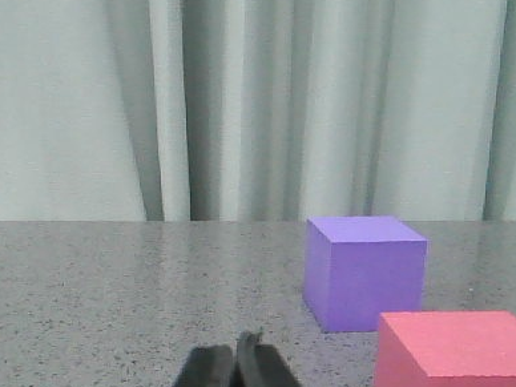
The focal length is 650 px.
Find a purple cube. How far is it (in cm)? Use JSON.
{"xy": [365, 266], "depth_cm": 39.5}
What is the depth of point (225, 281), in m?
0.49
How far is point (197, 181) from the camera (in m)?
0.67
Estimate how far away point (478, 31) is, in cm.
62.2
